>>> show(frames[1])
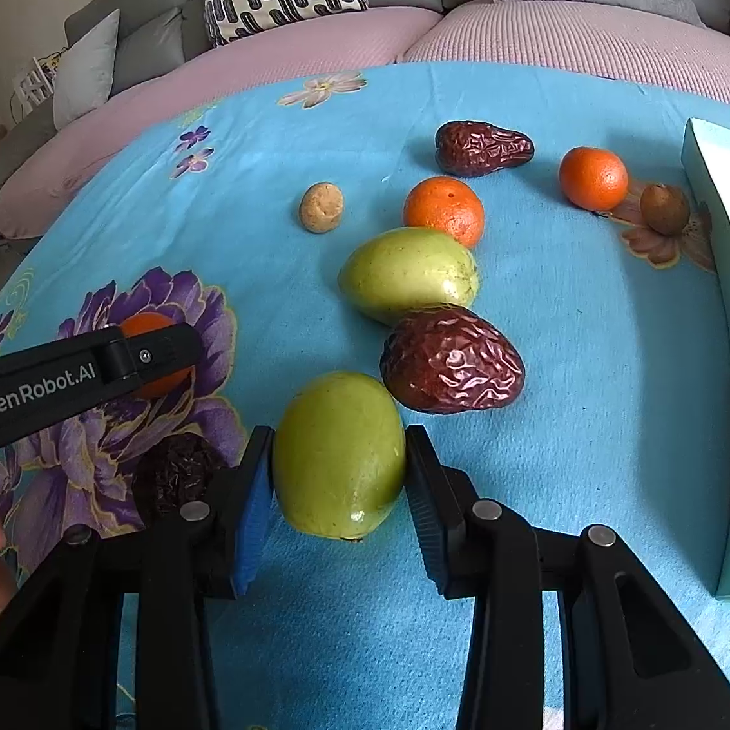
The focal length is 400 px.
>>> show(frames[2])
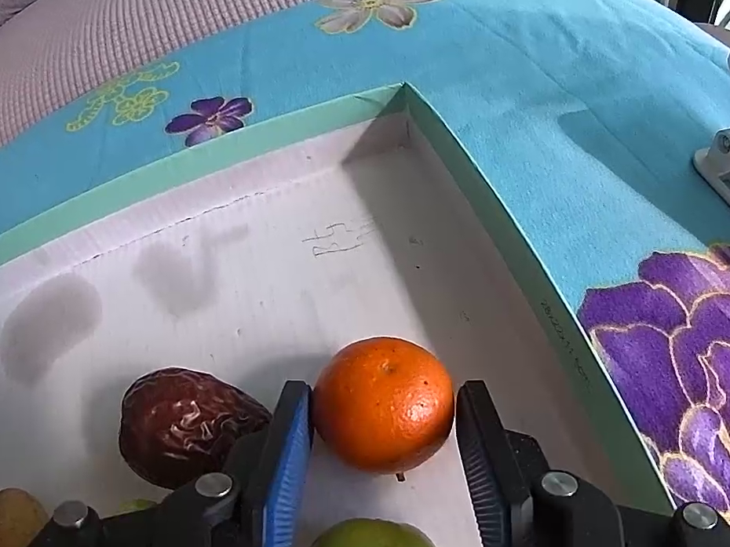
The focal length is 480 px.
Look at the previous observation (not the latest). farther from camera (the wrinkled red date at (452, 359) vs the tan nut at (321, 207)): The tan nut
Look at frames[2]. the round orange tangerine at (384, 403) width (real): 0.035 m
